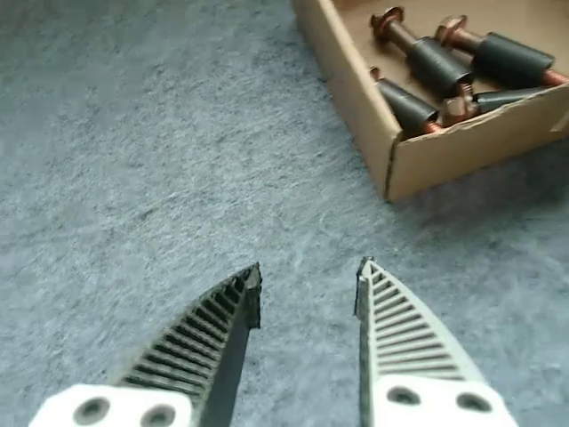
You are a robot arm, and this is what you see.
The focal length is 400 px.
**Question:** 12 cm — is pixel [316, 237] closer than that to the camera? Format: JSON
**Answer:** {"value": false}

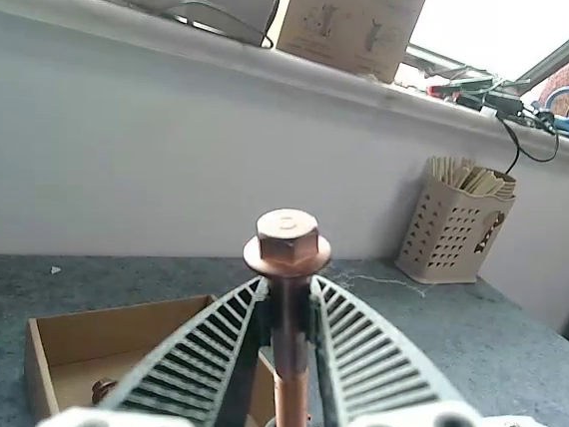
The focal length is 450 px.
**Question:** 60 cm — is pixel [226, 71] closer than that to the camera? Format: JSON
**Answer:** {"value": true}

